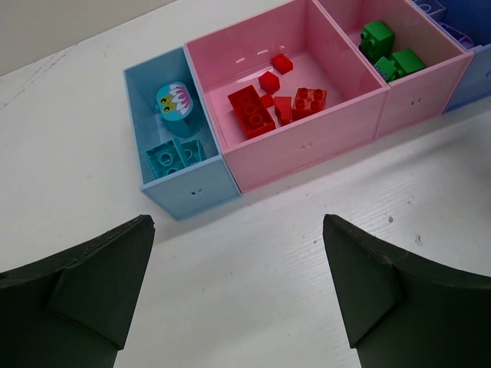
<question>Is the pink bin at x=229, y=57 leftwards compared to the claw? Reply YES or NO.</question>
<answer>YES</answer>
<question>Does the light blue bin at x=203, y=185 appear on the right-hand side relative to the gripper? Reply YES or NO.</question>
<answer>NO</answer>
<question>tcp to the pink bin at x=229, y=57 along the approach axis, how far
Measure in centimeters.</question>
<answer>Roughly 26.6 centimetres</answer>
